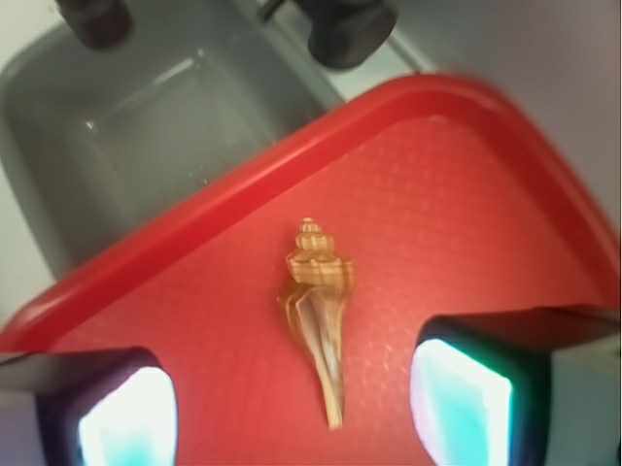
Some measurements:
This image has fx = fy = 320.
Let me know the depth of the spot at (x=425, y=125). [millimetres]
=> 161 millimetres
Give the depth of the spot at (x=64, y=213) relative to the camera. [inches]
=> 6.2 inches
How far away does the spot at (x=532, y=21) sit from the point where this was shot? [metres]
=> 0.123 metres
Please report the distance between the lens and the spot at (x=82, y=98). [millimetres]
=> 170 millimetres
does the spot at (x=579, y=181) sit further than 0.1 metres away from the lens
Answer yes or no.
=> Yes
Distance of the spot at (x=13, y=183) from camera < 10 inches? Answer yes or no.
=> Yes
